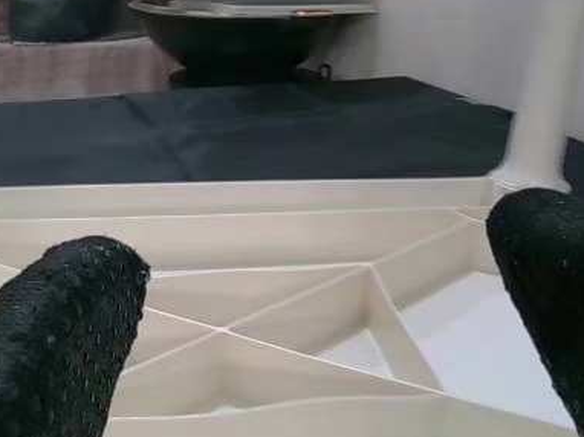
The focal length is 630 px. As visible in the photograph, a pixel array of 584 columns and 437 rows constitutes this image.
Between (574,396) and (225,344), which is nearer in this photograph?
(574,396)

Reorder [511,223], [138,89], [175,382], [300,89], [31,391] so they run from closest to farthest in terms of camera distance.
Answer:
[31,391] < [511,223] < [175,382] < [300,89] < [138,89]

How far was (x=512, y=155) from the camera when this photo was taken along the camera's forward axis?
46.6cm

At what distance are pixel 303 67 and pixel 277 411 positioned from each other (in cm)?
89.6

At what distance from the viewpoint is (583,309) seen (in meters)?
0.079

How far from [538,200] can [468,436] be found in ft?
0.501

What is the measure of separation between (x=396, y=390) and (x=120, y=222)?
206 mm

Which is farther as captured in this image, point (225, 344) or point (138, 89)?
point (138, 89)

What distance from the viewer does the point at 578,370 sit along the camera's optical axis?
0.263 ft

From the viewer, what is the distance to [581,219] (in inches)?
3.39

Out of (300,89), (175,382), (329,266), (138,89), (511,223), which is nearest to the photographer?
(511,223)

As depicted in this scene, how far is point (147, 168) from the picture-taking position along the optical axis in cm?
53.8

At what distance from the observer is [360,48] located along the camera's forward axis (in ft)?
3.471

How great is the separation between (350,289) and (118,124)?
446 mm

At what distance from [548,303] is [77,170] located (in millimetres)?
499

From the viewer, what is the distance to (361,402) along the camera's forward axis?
0.221 metres

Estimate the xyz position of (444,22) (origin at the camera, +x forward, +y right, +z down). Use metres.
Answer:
(0.874, 0.216, -0.279)

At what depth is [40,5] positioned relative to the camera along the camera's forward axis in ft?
3.661

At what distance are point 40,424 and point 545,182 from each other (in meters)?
0.451

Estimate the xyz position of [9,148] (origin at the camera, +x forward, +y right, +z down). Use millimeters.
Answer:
(580, -264, -66)

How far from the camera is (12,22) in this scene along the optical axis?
3.641 feet

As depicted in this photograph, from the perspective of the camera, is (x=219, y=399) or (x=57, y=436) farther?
(x=219, y=399)

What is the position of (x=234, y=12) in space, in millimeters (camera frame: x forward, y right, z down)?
(907, -84, -304)
